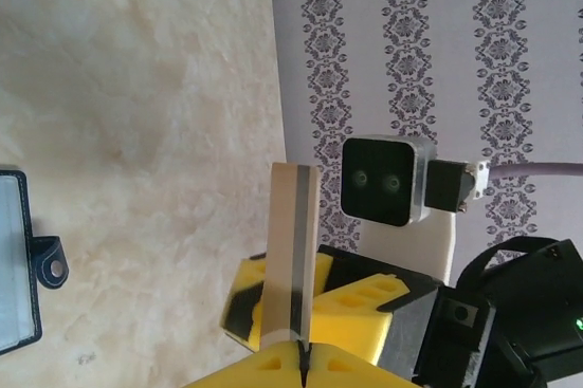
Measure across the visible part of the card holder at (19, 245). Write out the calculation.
Physical size ≈ 10.5 cm
Edges: (19, 169), (19, 348)
Size in pixels = 348 − 169 = 179 px
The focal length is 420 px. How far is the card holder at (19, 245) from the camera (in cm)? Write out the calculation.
Distance from the camera = focal length × physical size / size in pixels = 420 × 10.5 / 179 = 24.6 cm
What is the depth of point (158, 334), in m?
0.362
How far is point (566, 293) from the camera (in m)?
0.215
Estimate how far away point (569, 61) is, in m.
0.582
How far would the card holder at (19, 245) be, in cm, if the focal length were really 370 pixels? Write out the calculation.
Distance from the camera = focal length × physical size / size in pixels = 370 × 10.5 / 179 = 21.7 cm
